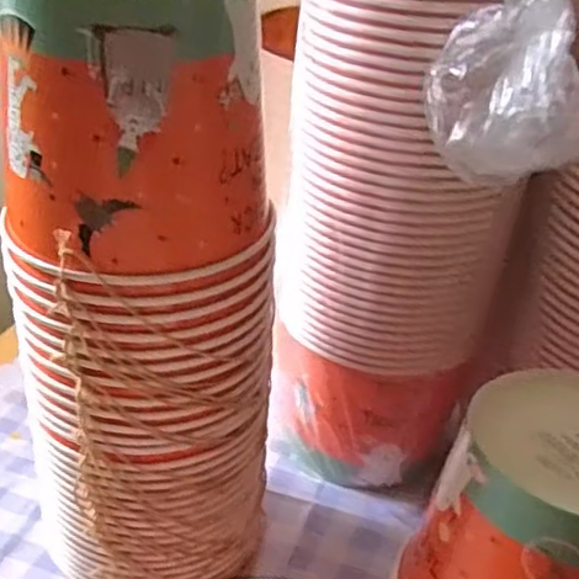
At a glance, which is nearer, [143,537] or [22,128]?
[22,128]

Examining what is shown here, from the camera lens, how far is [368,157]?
516 mm

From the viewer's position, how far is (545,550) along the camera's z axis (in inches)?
14.83

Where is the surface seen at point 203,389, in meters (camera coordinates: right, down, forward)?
(-0.051, 0.060, 0.456)

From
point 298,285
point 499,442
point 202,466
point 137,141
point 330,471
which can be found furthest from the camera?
point 330,471

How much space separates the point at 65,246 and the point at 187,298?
0.073 m

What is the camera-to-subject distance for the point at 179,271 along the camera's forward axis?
16.65 inches

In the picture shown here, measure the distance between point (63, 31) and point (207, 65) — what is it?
0.069 meters

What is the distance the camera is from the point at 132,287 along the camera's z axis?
0.412 meters

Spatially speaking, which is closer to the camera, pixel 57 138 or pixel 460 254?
pixel 57 138

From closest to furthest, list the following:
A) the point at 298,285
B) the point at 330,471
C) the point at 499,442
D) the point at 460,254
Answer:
the point at 499,442 < the point at 460,254 < the point at 298,285 < the point at 330,471

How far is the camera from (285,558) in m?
0.583

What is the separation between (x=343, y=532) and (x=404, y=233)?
0.247 m

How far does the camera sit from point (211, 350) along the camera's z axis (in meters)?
0.448

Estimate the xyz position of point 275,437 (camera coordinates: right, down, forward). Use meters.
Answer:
(-0.013, 0.135, 0.690)

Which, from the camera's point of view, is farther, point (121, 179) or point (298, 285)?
point (298, 285)

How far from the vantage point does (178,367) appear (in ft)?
1.451

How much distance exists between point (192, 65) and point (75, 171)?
7.6cm

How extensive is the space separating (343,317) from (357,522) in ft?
0.578

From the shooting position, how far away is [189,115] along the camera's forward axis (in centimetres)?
39.1

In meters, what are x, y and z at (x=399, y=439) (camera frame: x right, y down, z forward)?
(0.090, 0.123, 0.632)

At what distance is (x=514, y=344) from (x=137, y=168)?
1.190 ft

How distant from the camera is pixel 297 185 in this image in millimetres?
574
